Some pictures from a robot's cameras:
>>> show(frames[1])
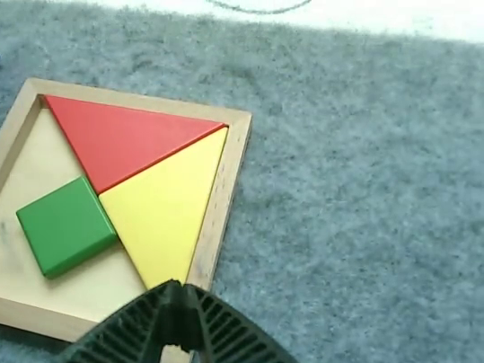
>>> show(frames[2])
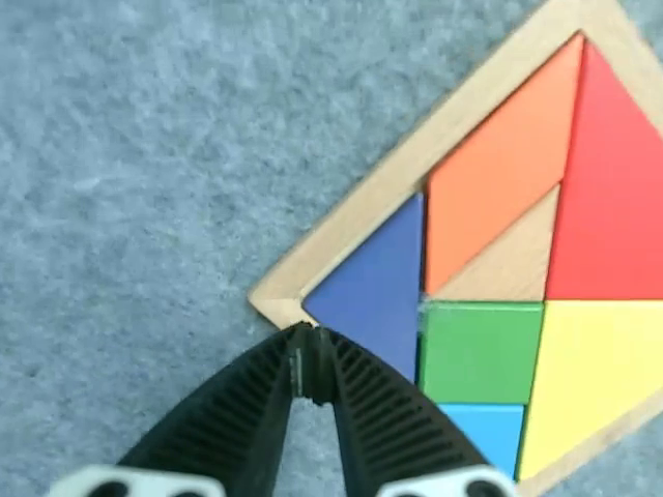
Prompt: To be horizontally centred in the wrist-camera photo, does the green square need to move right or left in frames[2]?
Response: left

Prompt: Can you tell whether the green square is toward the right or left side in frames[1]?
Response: left

